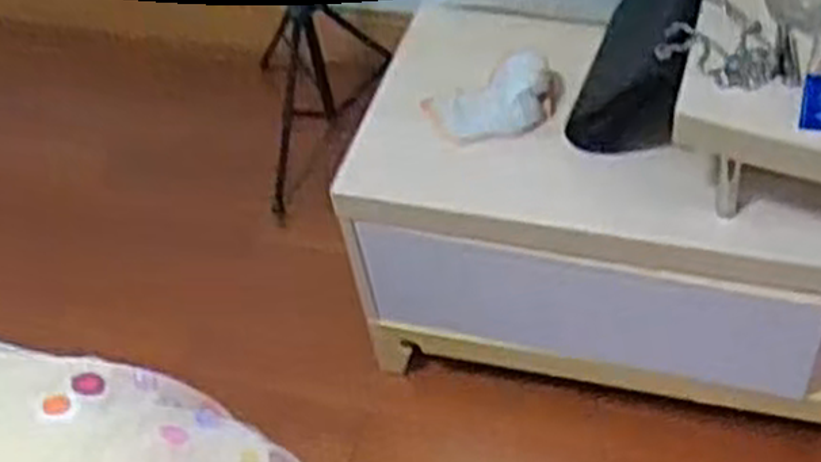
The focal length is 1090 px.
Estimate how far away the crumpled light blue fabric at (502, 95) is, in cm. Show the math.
Edge pixels: (443, 134), (556, 74)
Physical size ≈ 15.6 cm
Size in the image = √((556 − 443)² + (134 − 74)²) = 128 px
Distance from the camera = focal length × physical size ÷ size in the image = 1090 × 15.6 ÷ 128 = 132.8 cm
